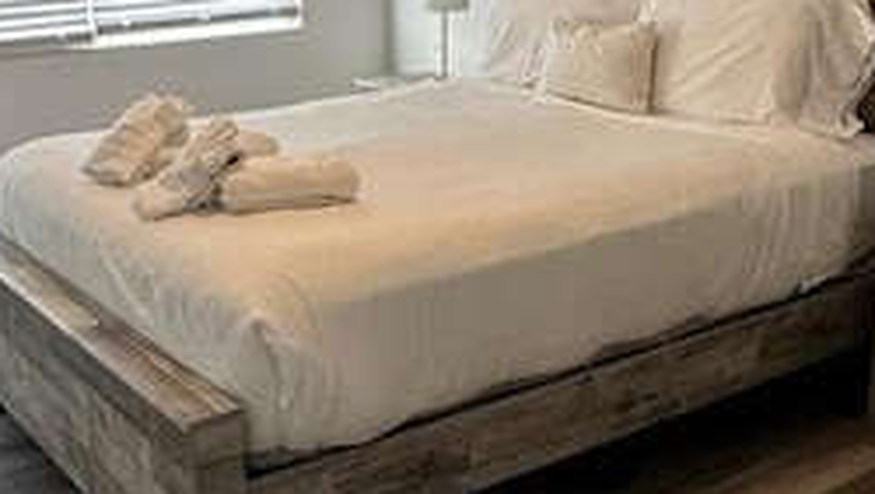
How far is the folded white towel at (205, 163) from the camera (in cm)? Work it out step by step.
Endpoints: (143, 220), (254, 128)
True size ≈ 32.5 cm
Apparent size = √((254 - 143)² + (220 - 128)²) = 144 px
Focal length ≈ 1190 px
Distance = focal length · true size / apparent size = 1190 · 32.5 / 144 = 268.6 cm
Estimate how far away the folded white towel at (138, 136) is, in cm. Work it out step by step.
Endpoints: (181, 99), (99, 186)
True size ≈ 29.4 cm
Apparent size = √((181 - 99)² + (186 - 99)²) = 120 px
Distance = focal length · true size / apparent size = 1190 · 29.4 / 120 = 291.6 cm
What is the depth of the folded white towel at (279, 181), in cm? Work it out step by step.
Endpoints: (217, 187), (359, 179)
True size ≈ 31.7 cm
Apparent size = √((359 - 217)² + (187 - 179)²) = 142 px
Distance = focal length · true size / apparent size = 1190 · 31.7 / 142 = 265.7 cm
